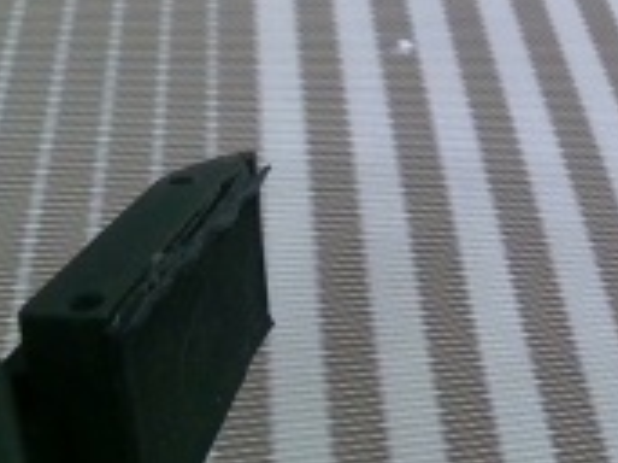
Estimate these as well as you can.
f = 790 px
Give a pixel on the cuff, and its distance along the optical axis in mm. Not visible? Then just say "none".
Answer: none
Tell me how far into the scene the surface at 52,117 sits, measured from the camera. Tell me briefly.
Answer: Measured from the camera, the surface at 52,117 is 209 mm away.
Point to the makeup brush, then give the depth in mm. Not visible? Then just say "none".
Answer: none
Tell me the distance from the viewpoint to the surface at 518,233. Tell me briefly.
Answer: From the lens, the surface at 518,233 is about 191 mm away.
